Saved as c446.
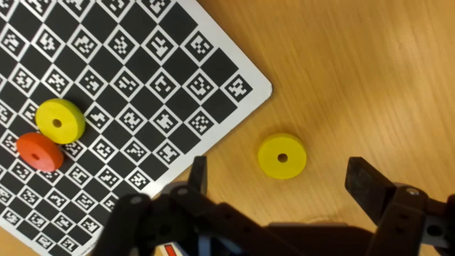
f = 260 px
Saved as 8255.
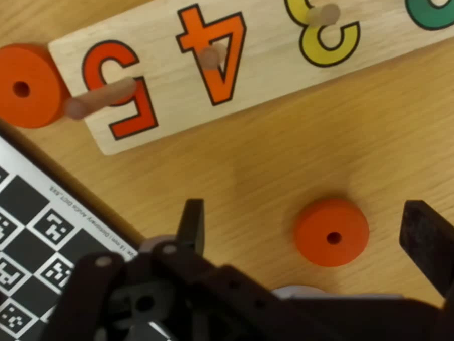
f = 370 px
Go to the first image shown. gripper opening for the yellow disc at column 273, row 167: 4 centimeters
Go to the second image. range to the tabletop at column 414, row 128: 18 centimeters
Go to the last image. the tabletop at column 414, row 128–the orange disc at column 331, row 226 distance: 6 centimeters
